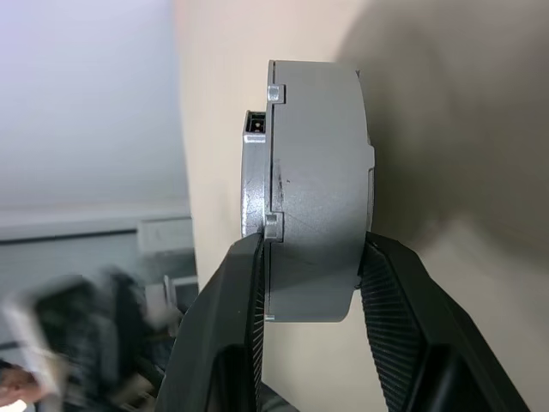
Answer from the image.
Query: More than 10cm between the camera and the spot at (x=175, y=354)? Reply YES or NO.
Result: NO
Query: Point to the grey disc assy, then give the depth in centimeters.
Result: (x=313, y=189), 8cm
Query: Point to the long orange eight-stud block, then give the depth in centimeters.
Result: Long orange eight-stud block not visible
Query: Range to the spot at (x=278, y=223)? No need to be exact.
Result: 9cm
Query: Where in the image can you see the thicker motor housing?
Result: (x=322, y=171)
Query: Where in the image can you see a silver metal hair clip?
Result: No silver metal hair clip visible
